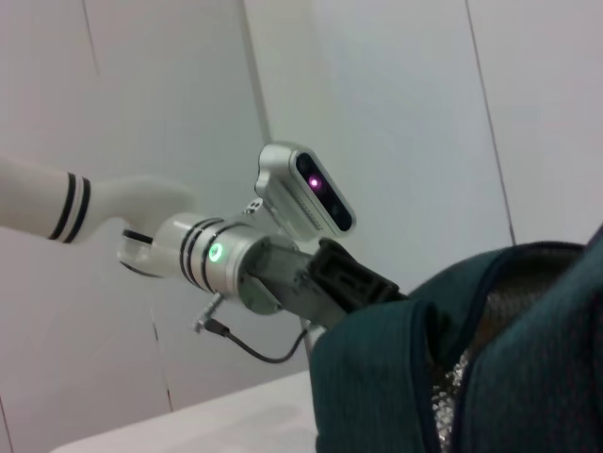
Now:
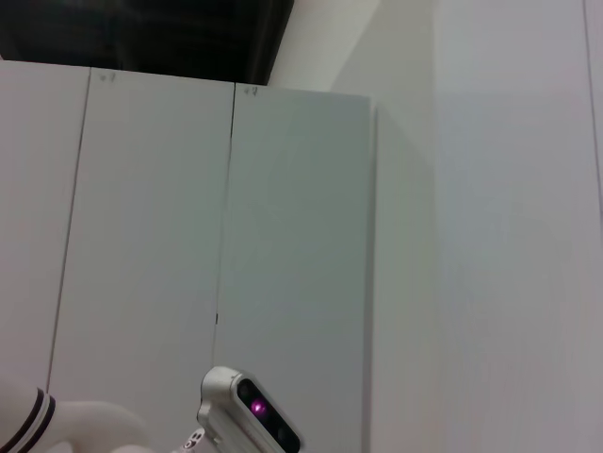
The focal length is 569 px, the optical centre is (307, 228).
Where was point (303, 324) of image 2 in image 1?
[202, 164]
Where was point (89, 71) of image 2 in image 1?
out of view
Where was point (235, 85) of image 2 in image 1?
out of view
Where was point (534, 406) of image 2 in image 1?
[416, 162]
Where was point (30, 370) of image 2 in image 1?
out of view
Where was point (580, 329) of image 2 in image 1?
[444, 84]
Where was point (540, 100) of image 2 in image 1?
out of view
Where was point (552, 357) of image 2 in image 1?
[425, 116]
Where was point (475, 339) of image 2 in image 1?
[360, 125]
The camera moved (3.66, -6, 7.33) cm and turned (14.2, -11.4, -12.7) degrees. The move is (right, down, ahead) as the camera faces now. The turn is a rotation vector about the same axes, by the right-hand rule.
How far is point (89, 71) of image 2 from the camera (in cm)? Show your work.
In image 1: out of view, so can't triangulate
Depth by eye ≈ 156.2 cm
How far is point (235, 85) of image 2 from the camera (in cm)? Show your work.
In image 1: out of view, so can't triangulate
Depth by eye ≈ 158.1 cm
